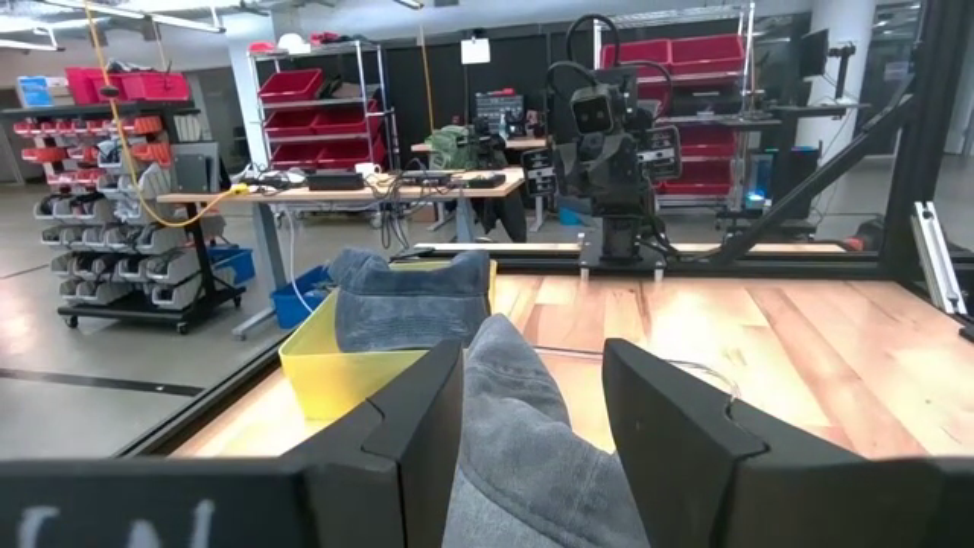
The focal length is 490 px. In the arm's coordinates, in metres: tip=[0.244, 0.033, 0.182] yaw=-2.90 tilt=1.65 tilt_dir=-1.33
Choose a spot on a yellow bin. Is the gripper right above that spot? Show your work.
Yellow bin: pixel (337, 378)
Where the gripper would land: below the image
Gap right in the image ~ -0.146 m
Gap up in the image ~ 0.276 m
Image right, in the arm's axes = (cos(yaw), sin(yaw)) = (cos(-2.90), sin(-2.90)) = (-0.971, -0.239)
Image up, in the arm's axes = (-sin(yaw), cos(yaw)) = (0.239, -0.971)
Move = gap right * image right + gap up * image up = -0.146 * (-0.971, -0.239) + 0.276 * (0.239, -0.971) = (0.208, -0.233) m
Goal = tip + move = (0.244, 0.033) + (0.208, -0.233) = (0.452, -0.200) m
Distance to move = sqrt(0.208**2 + (-0.233)**2) = 0.312 m
Lined up (within 0.02 m)? 0.312 >= 0.02, so no
